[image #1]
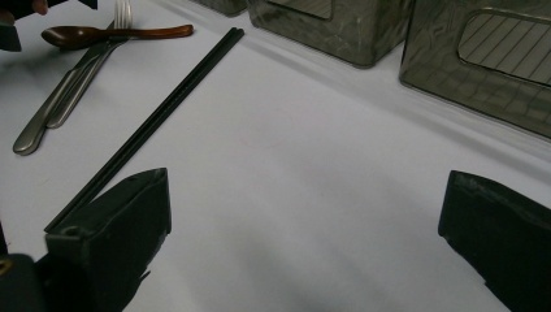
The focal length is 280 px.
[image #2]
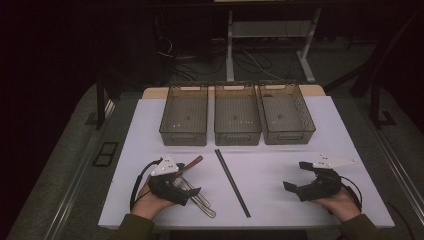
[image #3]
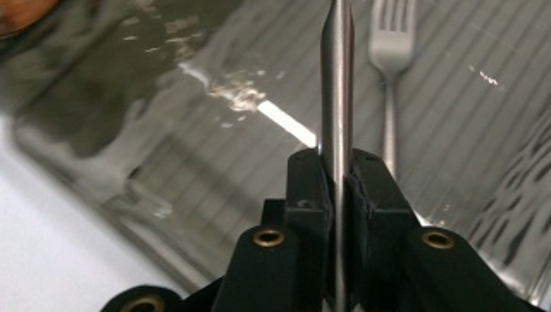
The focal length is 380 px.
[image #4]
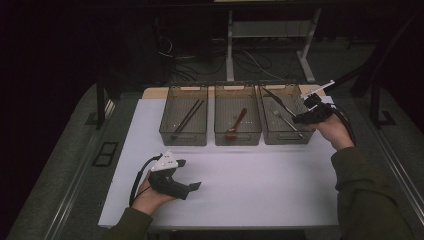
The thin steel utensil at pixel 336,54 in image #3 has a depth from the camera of 9.5 cm.
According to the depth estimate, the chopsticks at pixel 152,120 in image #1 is 22.5 cm from the camera.
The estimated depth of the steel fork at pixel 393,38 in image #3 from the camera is 20.7 cm.
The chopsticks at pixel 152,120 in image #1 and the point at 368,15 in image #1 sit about 18.0 cm from each other.
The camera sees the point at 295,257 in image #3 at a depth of 6.7 cm.
